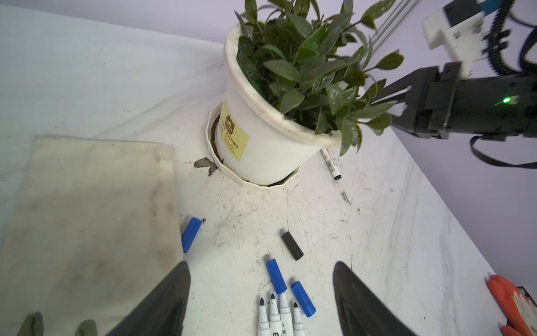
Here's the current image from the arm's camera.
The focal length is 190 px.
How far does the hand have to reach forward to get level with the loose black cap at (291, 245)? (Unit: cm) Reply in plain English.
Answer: Counting only the direction the gripper points, the loose black cap at (291, 245) is ahead of the jaw tips by 11.9 cm.
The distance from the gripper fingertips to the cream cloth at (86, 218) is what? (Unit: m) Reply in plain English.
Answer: Distance from the claw tips to the cream cloth at (86, 218) is estimated at 0.188 m.
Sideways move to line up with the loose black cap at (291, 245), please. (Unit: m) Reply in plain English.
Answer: The lateral offset of the loose black cap at (291, 245) from the gripper fingertips is 0.040 m to the right.
